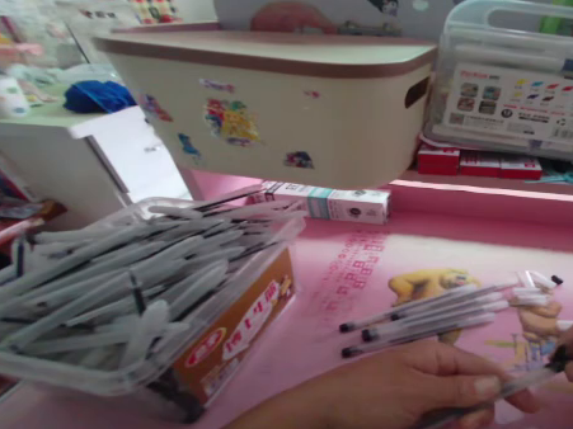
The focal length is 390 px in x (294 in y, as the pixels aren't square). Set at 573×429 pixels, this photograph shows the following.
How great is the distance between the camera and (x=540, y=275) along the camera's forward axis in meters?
0.368

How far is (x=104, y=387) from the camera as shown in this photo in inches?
10.04

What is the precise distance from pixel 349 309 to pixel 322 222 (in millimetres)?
196

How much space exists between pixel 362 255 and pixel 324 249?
0.052 m

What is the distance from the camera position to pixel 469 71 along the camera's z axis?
29.9cm

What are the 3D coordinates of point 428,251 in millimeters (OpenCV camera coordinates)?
(164, 61, 450)

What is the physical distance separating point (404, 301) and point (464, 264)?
0.309 feet

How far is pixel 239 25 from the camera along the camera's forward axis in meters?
0.447

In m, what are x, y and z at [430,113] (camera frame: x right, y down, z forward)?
(0.127, -0.123, 0.340)

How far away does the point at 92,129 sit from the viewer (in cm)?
89.8

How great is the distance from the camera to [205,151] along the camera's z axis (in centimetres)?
37.0

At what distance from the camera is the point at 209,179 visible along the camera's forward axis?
496 millimetres

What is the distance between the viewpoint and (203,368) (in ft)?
1.002

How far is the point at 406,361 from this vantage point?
0.778 ft

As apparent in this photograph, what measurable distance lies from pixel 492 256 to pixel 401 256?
0.109 m

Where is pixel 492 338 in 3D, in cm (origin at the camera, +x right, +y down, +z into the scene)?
(17.8, 15.2, 32.1)
